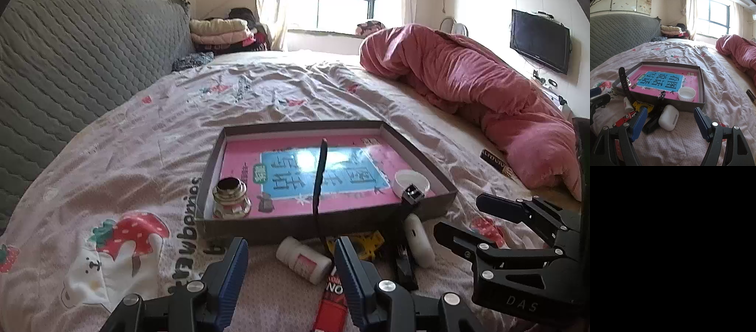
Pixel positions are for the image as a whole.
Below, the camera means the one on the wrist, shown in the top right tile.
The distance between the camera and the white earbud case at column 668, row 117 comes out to 16 centimetres.
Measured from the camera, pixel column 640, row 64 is 38 centimetres away.
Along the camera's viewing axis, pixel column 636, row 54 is 59 centimetres out.
